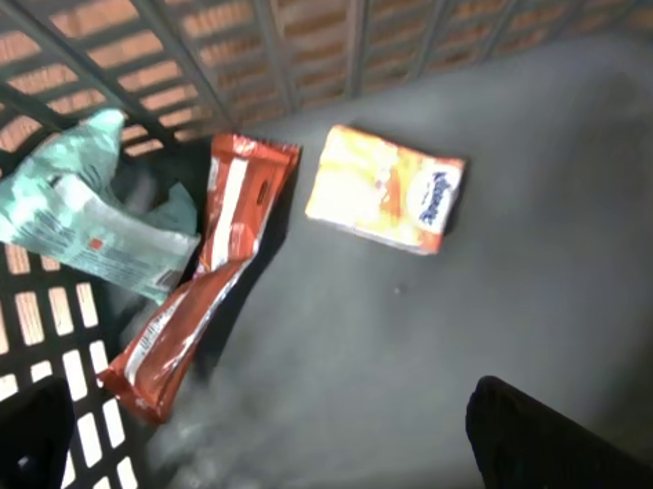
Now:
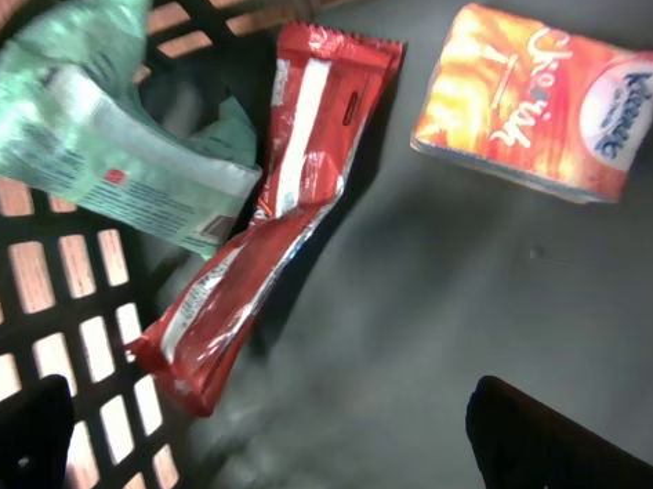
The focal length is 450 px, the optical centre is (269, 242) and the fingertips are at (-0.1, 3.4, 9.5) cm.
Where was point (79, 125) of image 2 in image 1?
[73, 211]
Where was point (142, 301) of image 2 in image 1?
[109, 340]
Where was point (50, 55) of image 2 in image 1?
[56, 166]
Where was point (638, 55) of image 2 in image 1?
[437, 160]
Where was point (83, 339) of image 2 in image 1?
[64, 366]
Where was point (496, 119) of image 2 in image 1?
[358, 200]
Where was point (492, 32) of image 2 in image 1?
[351, 144]
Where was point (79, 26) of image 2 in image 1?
[75, 148]
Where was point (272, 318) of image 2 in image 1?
[211, 351]
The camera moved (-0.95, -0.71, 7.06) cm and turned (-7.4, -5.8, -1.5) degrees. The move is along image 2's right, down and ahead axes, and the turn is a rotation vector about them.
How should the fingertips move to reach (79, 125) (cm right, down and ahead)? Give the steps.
Match in image 1: (73, 211)
Lens distortion: small
Corrected for the turn = (73, 211) rotated by (7.4, 5.8, 1.5) degrees = (124, 150)
Shift in x = 124 - 79 = 45 px
Pixels from centre = 124 - 269 = -145 px
Depth = (focal length × move right - pixels from centre × move ahead) / shift = (450 × (-0.95) - (-145) × 7.06) / 45 = (-427.5 - (-1023.7)) / 45 = 596.2 / 45 = 13.2 cm
Right of the camera = (x - centre x) × depth / focal length = (79 - 269) × 13.2 / 450 = -5.6 cm
Down from the camera = (y - centre y) × depth / focal length = (125 - 242) × 13.2 / 450 = -3.4 cm
From the fingertips = (right, down, depth) - fingertips = (-5.6, -3.4, 13.2) - (-0.1, 3.4, 9.5) = (-5.5, -6.8, 3.7) cm
Between the fingers? no
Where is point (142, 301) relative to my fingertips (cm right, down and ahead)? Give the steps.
Match in image 1: (109, 340)
Lens distortion: small
Corrected for the turn = (109, 340) rotated by (7.4, 5.8, 1.5) degrees = (160, 275)
Shift in y = 275 - 301 = -26 px
Pixels from centre = 275 - 242 = 33 px
Depth = (focal length × move down - pixels from centre × move ahead) / shift = (450 × (-0.71) - 33 × 7.06) / (-26) = (-319.5 - 232.98) / (-26) = -552.48 / (-26) = 21.2 cm
Right of the camera = (x - centre x) × depth / focal length = (142 - 269) × 21.2 / 450 = -6.0 cm
Down from the camera = (y - centre y) × depth / focal length = (301 - 242) × 21.2 / 450 = 2.8 cm
From the fingertips = (right, down, depth) - fingertips = (-6.0, 2.8, 21.2) - (-0.1, 3.4, 9.5) = (-5.9, -0.6, 11.7) cm
Between the fingers? no
